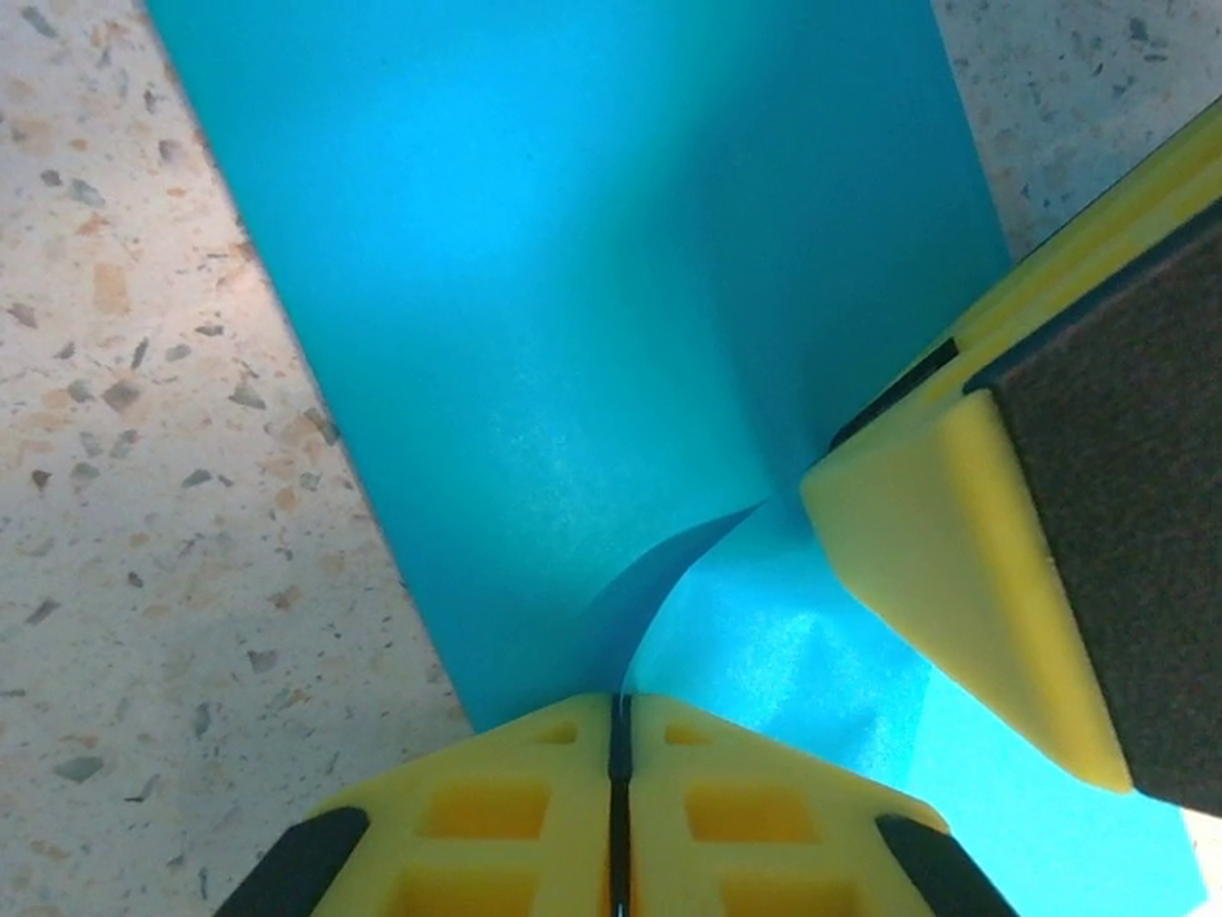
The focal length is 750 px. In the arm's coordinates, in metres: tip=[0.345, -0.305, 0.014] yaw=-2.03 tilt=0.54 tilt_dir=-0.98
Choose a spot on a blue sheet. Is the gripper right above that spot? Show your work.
Blue sheet: pixel (600, 253)
Where the gripper would land: (616, 724)
Offset right in the picture: about -0.002 m
Offset up in the picture: about 0.059 m
Picture right, in the arm's axes = (cos(yaw), sin(yaw)) = (cos(-2.03), sin(-2.03)) = (-0.443, -0.896)
Picture up, in the arm's axes = (-sin(yaw), cos(yaw)) = (0.896, -0.443)
Move = offset right * picture right + offset up * picture up = -0.002 * (-0.443, -0.896) + 0.059 * (0.896, -0.443) = (0.054, -0.024) m
Goal = tip + move = (0.345, -0.305) + (0.054, -0.024) = (0.399, -0.329) m
Distance to move = sqrt(0.054^2 + (-0.024)^2) = 0.059 m
Lined up (within 0.02 m)? 0.059 >= 0.02, so no
